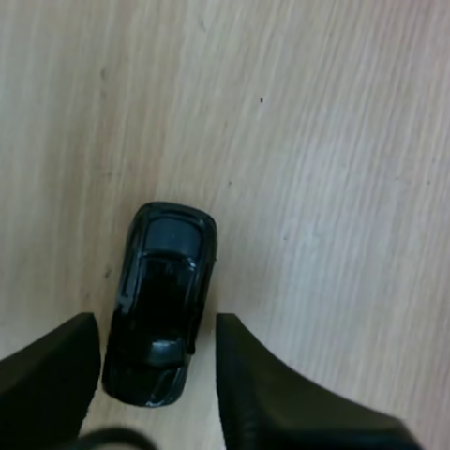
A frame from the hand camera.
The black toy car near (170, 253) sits 10.8 cm from the camera.
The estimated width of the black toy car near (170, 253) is 2.6 cm.
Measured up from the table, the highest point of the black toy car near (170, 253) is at 1.8 cm.
